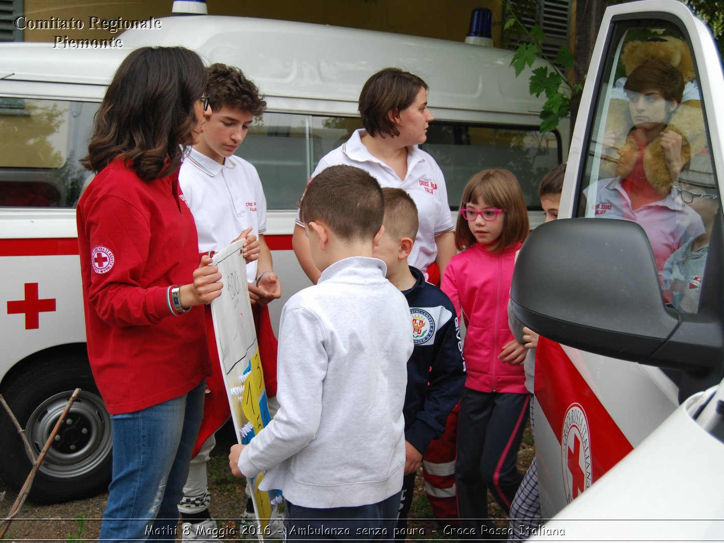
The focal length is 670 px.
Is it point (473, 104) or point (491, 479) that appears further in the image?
point (473, 104)

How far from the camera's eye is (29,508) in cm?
352

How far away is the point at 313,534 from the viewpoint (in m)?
1.80

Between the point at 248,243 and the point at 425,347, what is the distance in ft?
2.44

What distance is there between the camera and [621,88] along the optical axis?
1.77 metres

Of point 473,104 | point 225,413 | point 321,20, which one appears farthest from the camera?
point 321,20

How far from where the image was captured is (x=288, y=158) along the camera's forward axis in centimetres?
404

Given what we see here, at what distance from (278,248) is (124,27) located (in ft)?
10.5

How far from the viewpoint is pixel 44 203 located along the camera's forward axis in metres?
3.34

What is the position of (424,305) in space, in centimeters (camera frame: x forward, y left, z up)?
(239, -22, -12)

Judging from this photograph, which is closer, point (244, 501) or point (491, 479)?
point (491, 479)

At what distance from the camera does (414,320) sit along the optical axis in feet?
7.73

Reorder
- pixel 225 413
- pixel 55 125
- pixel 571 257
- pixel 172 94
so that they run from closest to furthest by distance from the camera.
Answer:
pixel 571 257
pixel 172 94
pixel 225 413
pixel 55 125

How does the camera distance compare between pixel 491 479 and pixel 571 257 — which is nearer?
pixel 571 257

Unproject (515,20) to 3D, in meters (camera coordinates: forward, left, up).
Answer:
(4.68, -1.07, 1.76)

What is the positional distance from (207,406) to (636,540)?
205 cm

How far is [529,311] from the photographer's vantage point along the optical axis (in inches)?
49.5

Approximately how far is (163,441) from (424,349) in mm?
922

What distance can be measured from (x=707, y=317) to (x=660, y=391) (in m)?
0.21

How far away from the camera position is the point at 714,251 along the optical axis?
1299 millimetres

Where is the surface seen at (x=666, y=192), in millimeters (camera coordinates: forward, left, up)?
(1548, -702, 182)

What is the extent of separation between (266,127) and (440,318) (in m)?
2.05

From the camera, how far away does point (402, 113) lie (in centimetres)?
297
